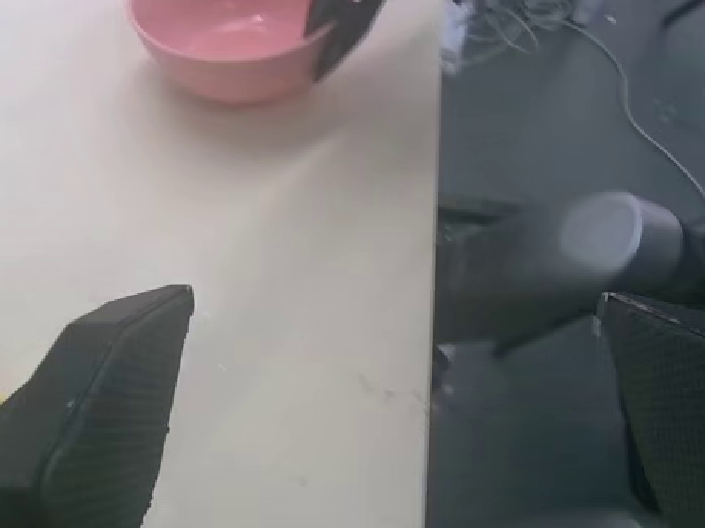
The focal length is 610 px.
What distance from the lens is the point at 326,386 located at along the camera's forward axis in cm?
29.2

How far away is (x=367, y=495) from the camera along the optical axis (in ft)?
0.878

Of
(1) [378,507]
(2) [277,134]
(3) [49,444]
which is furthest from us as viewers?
(2) [277,134]

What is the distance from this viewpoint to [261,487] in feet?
0.871

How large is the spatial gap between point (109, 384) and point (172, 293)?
2.6cm

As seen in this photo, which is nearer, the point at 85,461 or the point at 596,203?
the point at 85,461

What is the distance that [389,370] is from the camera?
0.298 m

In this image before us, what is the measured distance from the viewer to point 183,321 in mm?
96

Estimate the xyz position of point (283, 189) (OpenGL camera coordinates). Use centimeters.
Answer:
(-4.0, 4.3, -34.8)

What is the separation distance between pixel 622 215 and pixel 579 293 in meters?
0.066

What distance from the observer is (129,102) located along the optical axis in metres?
0.375

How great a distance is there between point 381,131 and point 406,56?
0.070m

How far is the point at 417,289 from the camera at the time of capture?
323mm

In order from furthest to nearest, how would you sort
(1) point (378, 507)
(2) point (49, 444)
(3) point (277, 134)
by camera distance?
(3) point (277, 134), (1) point (378, 507), (2) point (49, 444)

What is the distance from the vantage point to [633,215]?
1.440 feet

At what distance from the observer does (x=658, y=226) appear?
1.424 ft

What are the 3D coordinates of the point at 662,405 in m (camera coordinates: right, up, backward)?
(0.042, -0.019, -0.082)

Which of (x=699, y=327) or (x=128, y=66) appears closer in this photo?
(x=699, y=327)

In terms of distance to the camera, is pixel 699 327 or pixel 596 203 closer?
pixel 699 327

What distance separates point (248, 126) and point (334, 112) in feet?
0.176

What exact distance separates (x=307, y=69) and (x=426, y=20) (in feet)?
0.398

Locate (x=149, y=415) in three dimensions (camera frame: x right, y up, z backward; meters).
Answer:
(-0.026, -0.020, -0.079)

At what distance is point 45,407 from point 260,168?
302 millimetres
